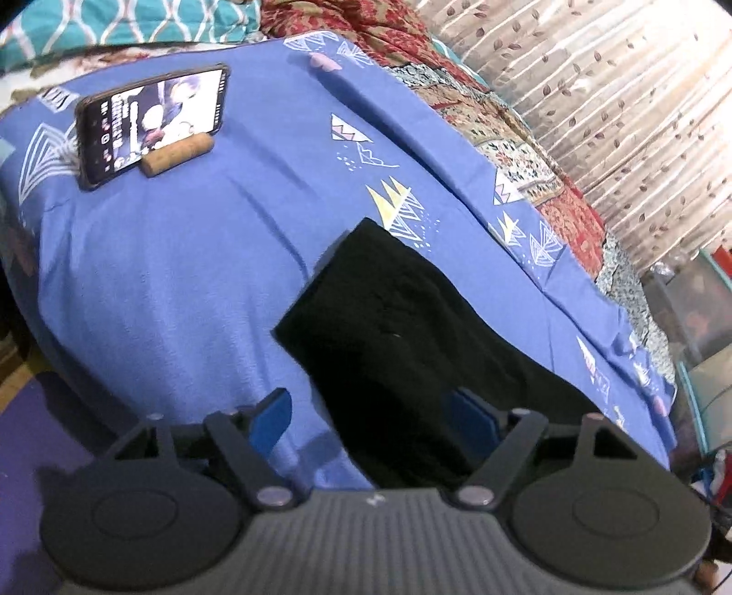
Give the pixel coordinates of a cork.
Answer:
[177, 157]

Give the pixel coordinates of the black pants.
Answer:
[403, 348]

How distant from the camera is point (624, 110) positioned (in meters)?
0.916

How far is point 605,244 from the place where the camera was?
0.887m

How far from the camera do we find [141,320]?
164mm

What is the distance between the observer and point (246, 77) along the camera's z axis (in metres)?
0.389

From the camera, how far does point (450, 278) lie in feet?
1.317

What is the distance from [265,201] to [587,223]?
95.3cm

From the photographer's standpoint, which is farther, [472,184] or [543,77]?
[543,77]

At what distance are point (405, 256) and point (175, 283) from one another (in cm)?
17.5

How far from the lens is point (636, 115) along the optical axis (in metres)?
0.902

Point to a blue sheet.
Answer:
[184, 283]

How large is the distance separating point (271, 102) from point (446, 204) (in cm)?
31.2

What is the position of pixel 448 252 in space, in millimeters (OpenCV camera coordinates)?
(95, -80, 433)

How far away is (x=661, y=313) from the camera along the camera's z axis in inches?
40.93

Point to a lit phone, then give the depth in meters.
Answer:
[152,123], 0.205 meters

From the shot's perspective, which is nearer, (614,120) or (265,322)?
(265,322)

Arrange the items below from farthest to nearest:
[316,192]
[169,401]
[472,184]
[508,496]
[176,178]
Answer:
[472,184]
[316,192]
[176,178]
[169,401]
[508,496]

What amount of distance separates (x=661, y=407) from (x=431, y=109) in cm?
96.1

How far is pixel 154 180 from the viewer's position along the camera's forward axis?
8.85 inches

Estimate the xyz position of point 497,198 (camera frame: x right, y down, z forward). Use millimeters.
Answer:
(240, -228, 615)
